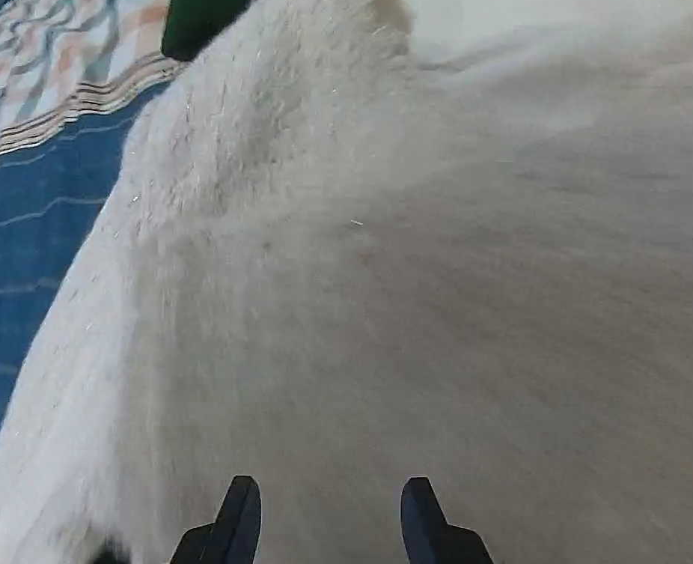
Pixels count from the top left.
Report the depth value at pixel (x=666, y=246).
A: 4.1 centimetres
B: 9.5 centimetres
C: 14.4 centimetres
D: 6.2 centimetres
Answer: C: 14.4 centimetres
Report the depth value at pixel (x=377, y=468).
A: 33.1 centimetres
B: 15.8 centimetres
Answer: B: 15.8 centimetres
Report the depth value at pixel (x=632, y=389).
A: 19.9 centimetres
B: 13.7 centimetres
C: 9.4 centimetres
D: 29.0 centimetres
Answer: B: 13.7 centimetres
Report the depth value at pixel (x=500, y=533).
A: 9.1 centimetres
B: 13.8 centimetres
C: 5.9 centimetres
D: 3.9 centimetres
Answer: B: 13.8 centimetres
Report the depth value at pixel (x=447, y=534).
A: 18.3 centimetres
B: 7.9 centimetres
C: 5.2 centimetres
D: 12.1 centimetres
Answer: B: 7.9 centimetres
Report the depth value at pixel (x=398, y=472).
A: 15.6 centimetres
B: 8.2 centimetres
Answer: A: 15.6 centimetres
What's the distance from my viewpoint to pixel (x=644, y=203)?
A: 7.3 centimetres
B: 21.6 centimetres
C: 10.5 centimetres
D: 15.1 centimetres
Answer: D: 15.1 centimetres
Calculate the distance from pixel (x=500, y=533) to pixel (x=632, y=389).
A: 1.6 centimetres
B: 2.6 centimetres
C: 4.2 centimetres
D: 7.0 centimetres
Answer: D: 7.0 centimetres
